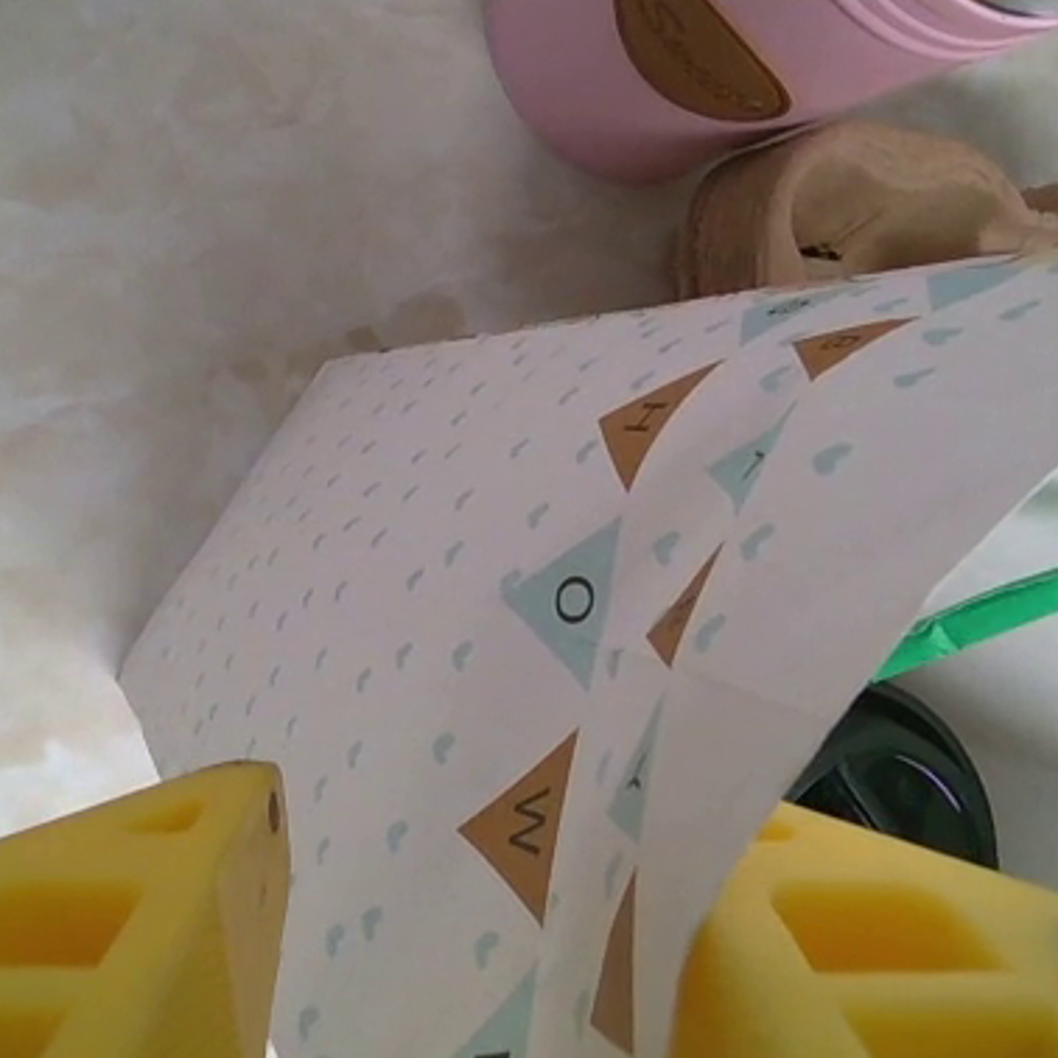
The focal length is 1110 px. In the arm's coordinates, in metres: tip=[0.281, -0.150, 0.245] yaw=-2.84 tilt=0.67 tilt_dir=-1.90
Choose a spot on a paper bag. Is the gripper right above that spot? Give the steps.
Paper bag: pixel (544, 591)
Where the gripper would land: (100, 592)
Gap right in the image ≈ 0.021 m
Gap up in the image ≈ 0.018 m
Image right, in the arm's axes = (cos(yaw), sin(yaw)) = (cos(-2.84), sin(-2.84)) = (-0.955, -0.297)
Image up, in the arm's axes = (-sin(yaw), cos(yaw)) = (0.297, -0.955)
Move = gap right × image right + gap up × image up = 0.021 × (-0.955, -0.297) + 0.018 × (0.297, -0.955) = (-0.015, -0.023) m
New position = tip + move = (0.281, -0.150) + (-0.015, -0.023) = (0.266, -0.173) m
Distance to move = √((-0.015)² + (-0.023)²) = 0.027 m
Lined up (within 0.02 m)? 0.027 ≥ 0.02, so no
